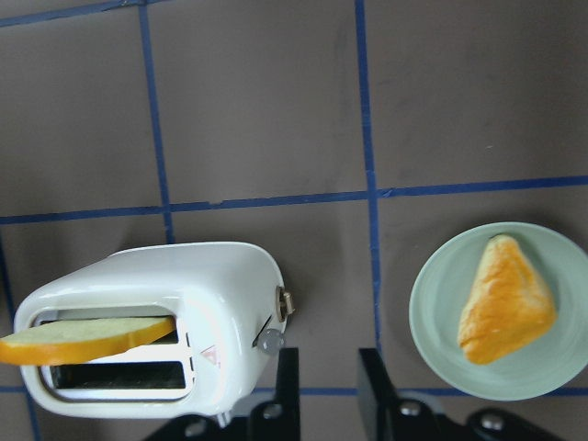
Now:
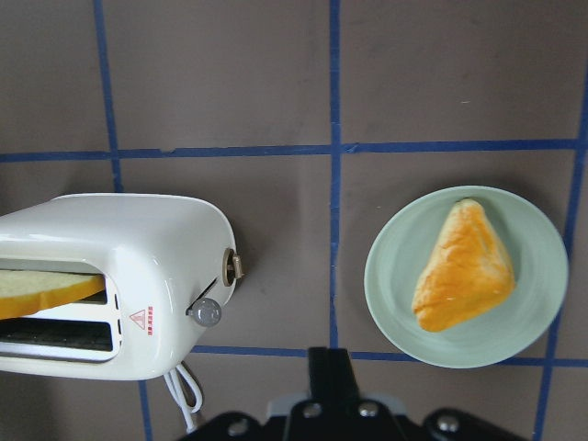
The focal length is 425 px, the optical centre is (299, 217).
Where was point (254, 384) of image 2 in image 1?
[303, 427]
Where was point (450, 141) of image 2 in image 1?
[480, 182]
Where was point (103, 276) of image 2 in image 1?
[174, 317]
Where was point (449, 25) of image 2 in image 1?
[471, 79]
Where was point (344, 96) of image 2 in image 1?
[378, 146]
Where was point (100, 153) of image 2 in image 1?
[153, 208]
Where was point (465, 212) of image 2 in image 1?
[501, 247]
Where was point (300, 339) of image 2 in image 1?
[348, 379]
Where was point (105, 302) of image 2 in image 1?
[176, 342]
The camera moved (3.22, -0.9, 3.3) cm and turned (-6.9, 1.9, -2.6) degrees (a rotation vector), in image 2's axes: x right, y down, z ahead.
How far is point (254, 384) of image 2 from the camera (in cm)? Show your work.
Same point in image 1: (303, 427)
Lens distortion: small
Corrected for the turn = (303, 427) rotated by (6.9, -1.9, 2.6) degrees = (281, 366)
Disparity in x = 281 - 254 = 27 px
Pixels from centre = 281 - 299 = -18 px
Depth = (focal length · move right - pixels from centre · move ahead) / disparity = (425 · 3.22 - (-18) · 3.3) / 27 = (1368.5 - (-59.4)) / 27 = 1427.9 / 27 = 52.9 cm
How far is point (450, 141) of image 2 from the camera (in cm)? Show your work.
Same point in image 1: (480, 182)
Lens distortion: small
Corrected for the turn = (480, 182) rotated by (6.9, -1.9, 2.6) degrees = (469, 139)
Disparity in x = 469 - 450 = 19 px
Pixels from centre = 469 - 299 = 170 px
Depth = (focal length · move right - pixels from centre · move ahead) / disparity = (425 · 3.22 - 170 · 3.3) / 19 = (1368.5 - 561) / 19 = 807.5 / 19 = 42.5 cm
